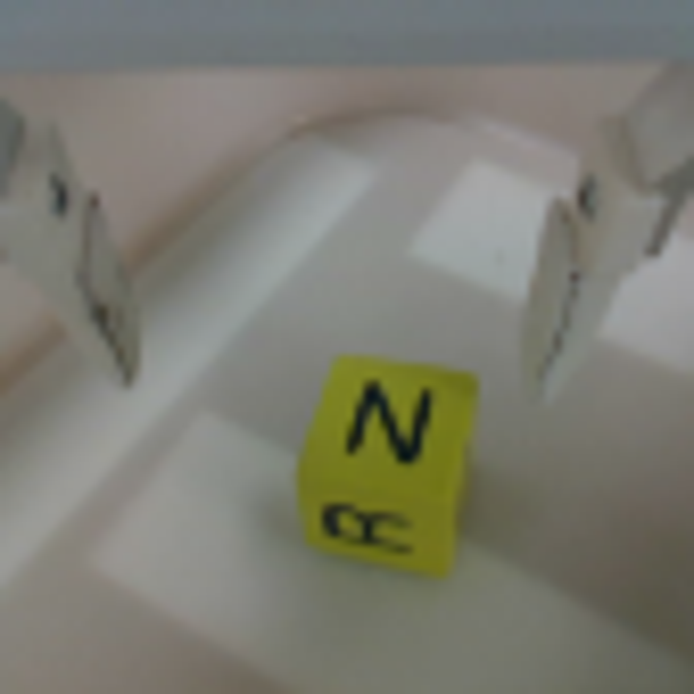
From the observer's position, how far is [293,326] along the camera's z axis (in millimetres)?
248

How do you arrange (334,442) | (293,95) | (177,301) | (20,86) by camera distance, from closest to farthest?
(334,442) → (20,86) → (177,301) → (293,95)

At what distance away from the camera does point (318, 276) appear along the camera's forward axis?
0.849 ft

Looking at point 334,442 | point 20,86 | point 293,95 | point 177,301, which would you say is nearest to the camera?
point 334,442

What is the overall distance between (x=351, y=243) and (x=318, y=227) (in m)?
0.01

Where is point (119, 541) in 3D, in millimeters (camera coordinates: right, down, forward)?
(-57, 47, 210)

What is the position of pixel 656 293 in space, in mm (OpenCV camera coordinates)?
(86, -16, 249)

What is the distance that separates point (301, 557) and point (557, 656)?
2.41 inches

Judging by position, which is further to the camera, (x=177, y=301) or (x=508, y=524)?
(x=177, y=301)

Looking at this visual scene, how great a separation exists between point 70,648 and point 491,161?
0.628 feet

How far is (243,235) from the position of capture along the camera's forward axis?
27.1cm

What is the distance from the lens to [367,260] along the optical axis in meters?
0.26

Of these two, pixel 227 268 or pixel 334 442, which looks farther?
pixel 227 268

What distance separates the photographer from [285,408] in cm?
23.1

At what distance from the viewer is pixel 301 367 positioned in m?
0.24

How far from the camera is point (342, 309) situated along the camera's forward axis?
251 mm

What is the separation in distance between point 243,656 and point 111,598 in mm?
34

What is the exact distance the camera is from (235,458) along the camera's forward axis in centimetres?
22.2

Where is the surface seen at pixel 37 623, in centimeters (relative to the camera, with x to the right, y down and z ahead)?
(-7.2, 6.2, 19.9)

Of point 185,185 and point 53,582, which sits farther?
point 185,185

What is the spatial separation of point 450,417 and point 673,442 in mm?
68

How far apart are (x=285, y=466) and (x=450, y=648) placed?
0.06m

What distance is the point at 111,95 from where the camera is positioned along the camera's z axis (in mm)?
251
